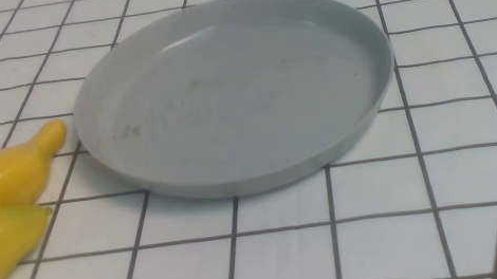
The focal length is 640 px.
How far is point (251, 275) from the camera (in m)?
0.29
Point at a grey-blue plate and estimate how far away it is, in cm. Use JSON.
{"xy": [228, 90], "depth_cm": 40.1}
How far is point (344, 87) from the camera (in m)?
0.39
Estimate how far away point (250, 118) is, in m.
0.38
